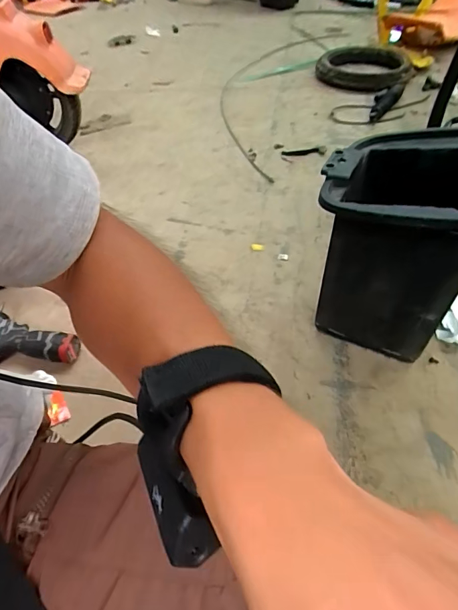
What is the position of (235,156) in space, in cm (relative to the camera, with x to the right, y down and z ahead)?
(1.9, -43.3, 120.1)

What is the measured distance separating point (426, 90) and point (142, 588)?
1.705 m

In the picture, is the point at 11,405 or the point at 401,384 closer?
the point at 11,405

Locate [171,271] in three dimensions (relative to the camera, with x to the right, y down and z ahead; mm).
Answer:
(-35, -20, 249)

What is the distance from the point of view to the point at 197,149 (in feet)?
3.983

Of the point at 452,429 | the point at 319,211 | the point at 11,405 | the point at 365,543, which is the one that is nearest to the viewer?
the point at 365,543

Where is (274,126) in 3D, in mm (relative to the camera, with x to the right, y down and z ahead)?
(141, -550, 1265)

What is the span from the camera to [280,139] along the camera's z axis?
1218 mm

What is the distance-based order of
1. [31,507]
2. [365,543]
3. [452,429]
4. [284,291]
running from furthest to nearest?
[284,291] → [452,429] → [31,507] → [365,543]

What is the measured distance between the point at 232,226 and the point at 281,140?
390mm

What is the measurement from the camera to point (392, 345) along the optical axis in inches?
26.99

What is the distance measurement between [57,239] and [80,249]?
0.053 feet

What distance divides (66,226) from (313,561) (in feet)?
0.669

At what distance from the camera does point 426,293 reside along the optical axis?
58.6 cm

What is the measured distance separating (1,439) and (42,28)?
3.090 ft

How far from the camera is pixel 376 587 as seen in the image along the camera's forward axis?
126 mm

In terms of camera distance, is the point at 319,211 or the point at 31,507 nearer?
the point at 31,507

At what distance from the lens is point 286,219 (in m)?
0.991

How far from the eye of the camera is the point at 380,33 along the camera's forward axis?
5.931 ft

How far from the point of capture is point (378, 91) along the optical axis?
140.3cm

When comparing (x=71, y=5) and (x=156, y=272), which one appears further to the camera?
(x=71, y=5)

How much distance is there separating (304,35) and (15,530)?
1898mm

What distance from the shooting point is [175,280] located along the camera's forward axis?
0.240 metres
